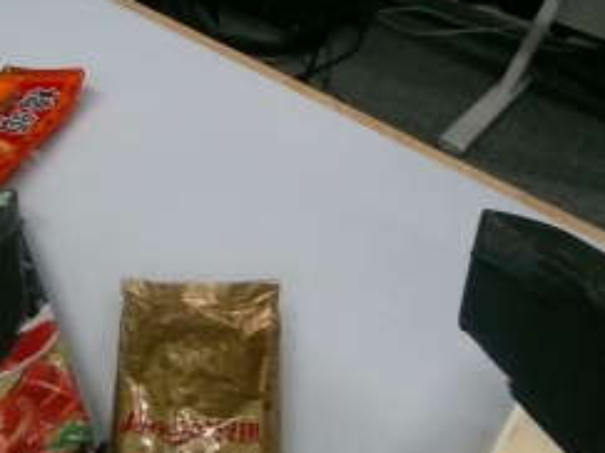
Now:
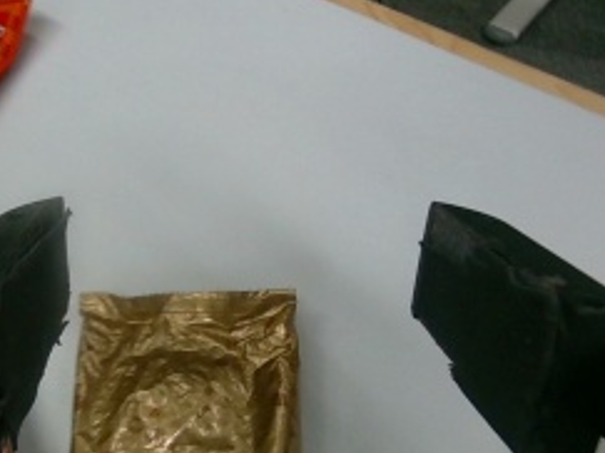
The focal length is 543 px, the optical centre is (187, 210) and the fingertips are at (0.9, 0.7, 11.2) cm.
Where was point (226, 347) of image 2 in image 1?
[227, 321]
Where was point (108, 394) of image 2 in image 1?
[143, 344]
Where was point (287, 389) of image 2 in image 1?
[271, 346]
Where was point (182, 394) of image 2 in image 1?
[197, 347]
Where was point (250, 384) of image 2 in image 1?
[245, 344]
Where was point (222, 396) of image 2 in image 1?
[225, 351]
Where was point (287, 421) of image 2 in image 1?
[271, 366]
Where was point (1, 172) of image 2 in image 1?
[56, 196]
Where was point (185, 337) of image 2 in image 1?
[198, 314]
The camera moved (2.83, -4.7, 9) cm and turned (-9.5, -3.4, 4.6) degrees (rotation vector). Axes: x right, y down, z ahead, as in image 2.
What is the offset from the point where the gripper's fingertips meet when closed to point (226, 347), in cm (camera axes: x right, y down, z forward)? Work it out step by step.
In image 1: (227, 321)
Lens distortion: small
Corrected for the turn = (227, 321) rotated by (9.5, 3.4, -4.6) degrees = (264, 225)
Disparity in y = 225 - 347 = -122 px
Pixels from centre = 225 - 210 = 15 px
Depth = (focal length · move down - pixels from centre · move ahead) / disparity = (543 · (-4.7) - 15 · 9) / (-122) = (-2552.1 - 135) / (-122) = -2687.1 / (-122) = 22.0 cm
Right of the camera = (x - centre x) · depth / focal length = (226 - 187) · 22.0 / 543 = 1.6 cm
Down from the camera = (y - centre y) · depth / focal length = (347 - 210) · 22.0 / 543 = 5.6 cm
From the fingertips = (right, down, depth) - fingertips = (1.6, 5.6, 22.0) - (0.9, 0.7, 11.2) = (0.7, 4.9, 10.8) cm
Between the fingers? no
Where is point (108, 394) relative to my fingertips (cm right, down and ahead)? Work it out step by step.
In image 1: (143, 344)
Lens distortion: small
Corrected for the turn = (143, 344) rotated by (9.5, 3.4, -4.6) degrees = (183, 253)
Disparity in y = 253 - 394 = -141 px
Pixels from centre = 253 - 210 = 43 px
Depth = (focal length · move down - pixels from centre · move ahead) / disparity = (543 · (-4.7) - 43 · 9) / (-141) = (-2552.1 - 387) / (-141) = -2939.1 / (-141) = 20.8 cm
Right of the camera = (x - centre x) · depth / focal length = (108 - 187) · 20.8 / 543 = -3.0 cm
Down from the camera = (y - centre y) · depth / focal length = (394 - 210) · 20.8 / 543 = 7.0 cm
From the fingertips = (right, down, depth) - fingertips = (-3.0, 7.0, 20.8) - (0.9, 0.7, 11.2) = (-3.9, 6.3, 9.6) cm
Between the fingers? no
